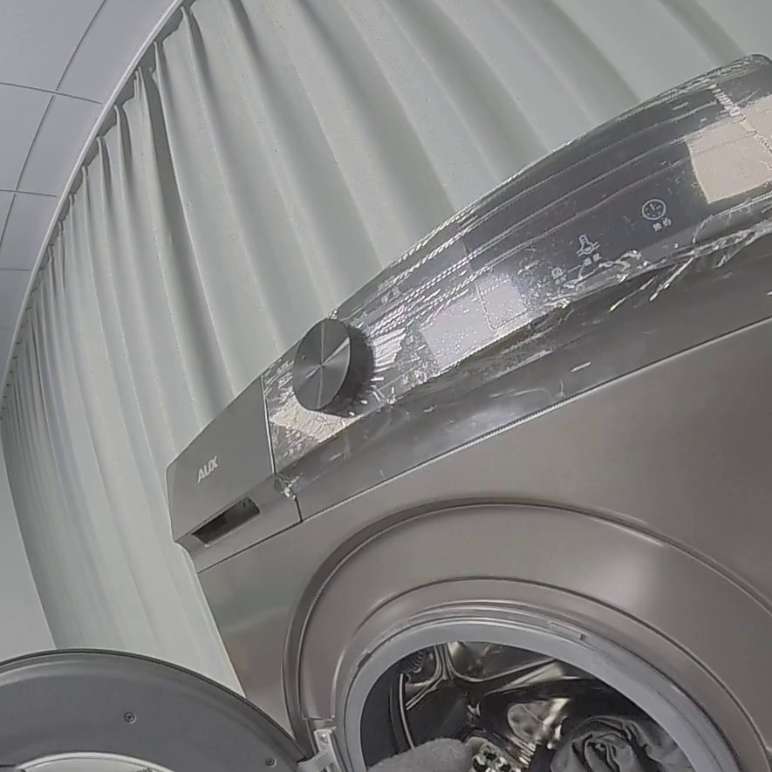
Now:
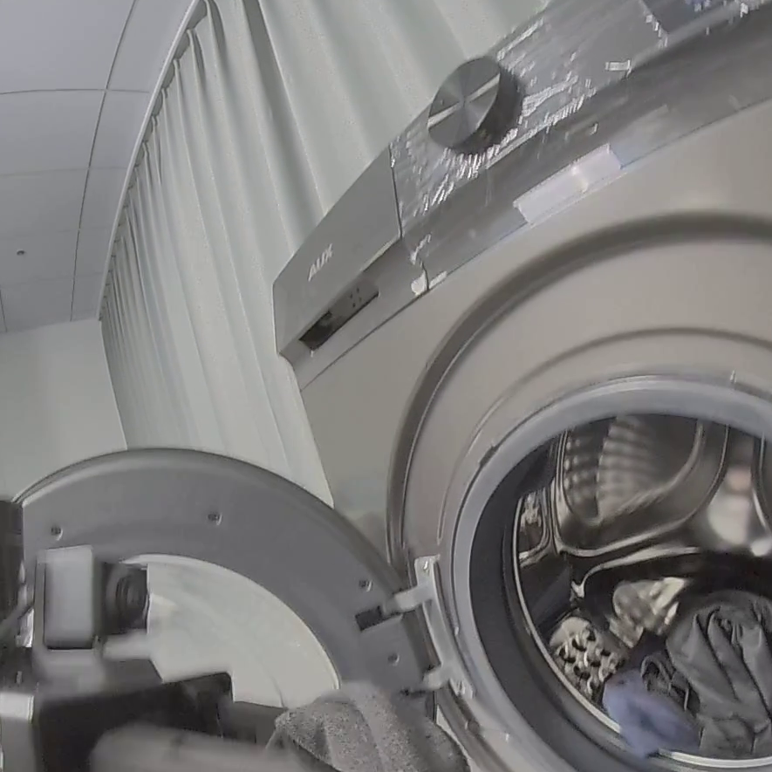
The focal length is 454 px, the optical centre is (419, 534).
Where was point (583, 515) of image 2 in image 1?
[471, 648]
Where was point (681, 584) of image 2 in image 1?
[566, 703]
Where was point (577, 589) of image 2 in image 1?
[474, 710]
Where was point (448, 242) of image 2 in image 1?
[316, 482]
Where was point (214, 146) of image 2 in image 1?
[115, 261]
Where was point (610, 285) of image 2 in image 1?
[450, 538]
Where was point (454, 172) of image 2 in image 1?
[317, 424]
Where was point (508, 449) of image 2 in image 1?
[381, 655]
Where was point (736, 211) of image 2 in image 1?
[547, 493]
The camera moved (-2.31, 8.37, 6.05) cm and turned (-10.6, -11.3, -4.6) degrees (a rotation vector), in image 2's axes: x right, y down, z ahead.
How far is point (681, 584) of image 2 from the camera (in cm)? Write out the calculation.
In image 1: (566, 703)
Lens distortion: too large to triangulate
Estimated depth ≈ 50.8 cm
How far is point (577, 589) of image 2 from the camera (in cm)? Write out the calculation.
In image 1: (474, 710)
Lens distortion: too large to triangulate
Estimated depth ≈ 63.6 cm
